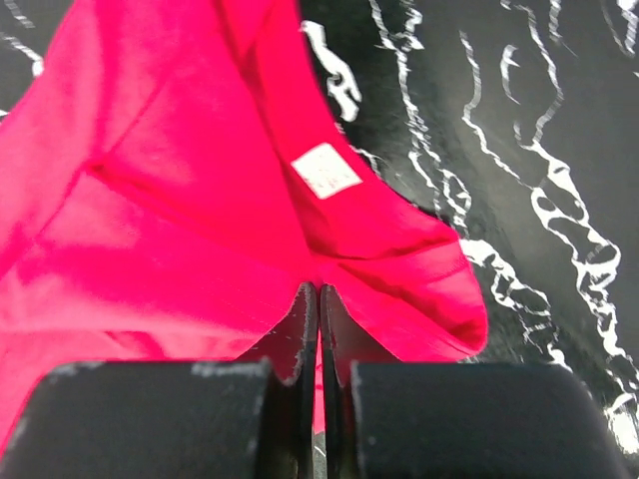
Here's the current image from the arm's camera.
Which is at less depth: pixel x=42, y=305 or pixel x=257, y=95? Going with pixel x=257, y=95.
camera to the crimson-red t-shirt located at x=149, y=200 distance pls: Close to 20.9 cm.
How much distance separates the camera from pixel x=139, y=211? Looks like 21.0 cm.
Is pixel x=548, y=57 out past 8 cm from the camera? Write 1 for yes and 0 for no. 1
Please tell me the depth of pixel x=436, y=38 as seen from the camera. 19.5 cm from the camera.
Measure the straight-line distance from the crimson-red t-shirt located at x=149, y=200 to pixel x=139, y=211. My estimate is 0.8 cm.
